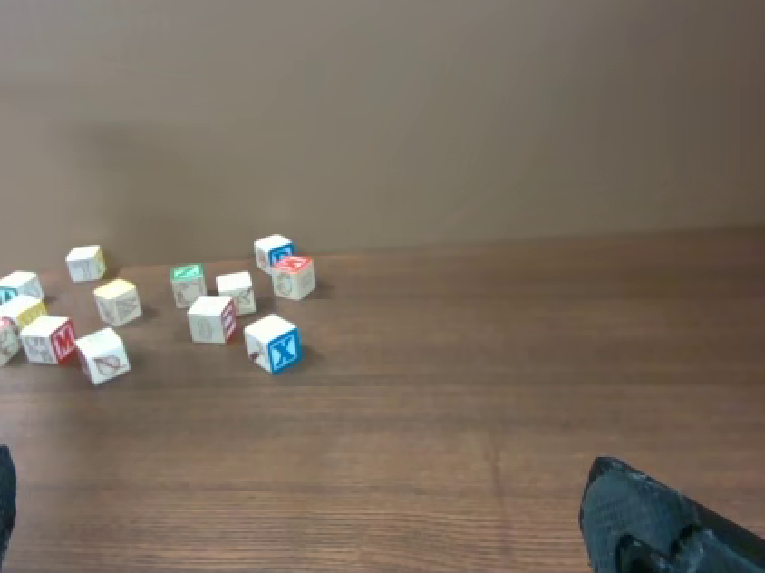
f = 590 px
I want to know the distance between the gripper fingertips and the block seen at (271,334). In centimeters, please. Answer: approximately 35.3 cm
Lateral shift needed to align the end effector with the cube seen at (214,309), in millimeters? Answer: left: 74 mm
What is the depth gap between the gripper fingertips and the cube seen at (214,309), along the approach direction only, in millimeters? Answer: approximately 365 mm
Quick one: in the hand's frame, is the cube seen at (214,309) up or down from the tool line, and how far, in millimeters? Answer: down: 166 mm
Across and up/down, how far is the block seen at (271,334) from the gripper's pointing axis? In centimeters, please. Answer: left: 2.3 cm, down: 16.0 cm
